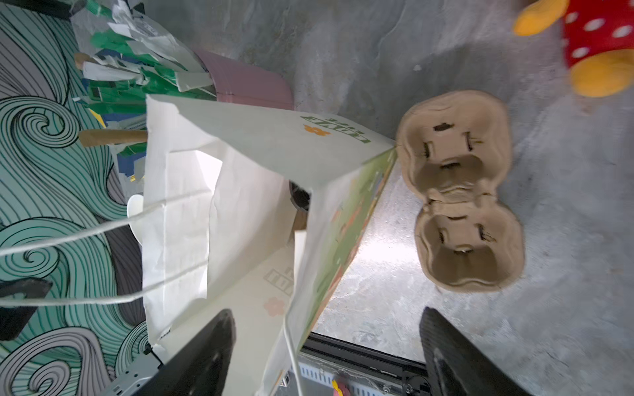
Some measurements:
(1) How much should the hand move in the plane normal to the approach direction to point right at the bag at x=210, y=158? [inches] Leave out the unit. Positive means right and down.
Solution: -3.5, -1.3
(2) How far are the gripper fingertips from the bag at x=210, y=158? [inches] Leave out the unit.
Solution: 5.6
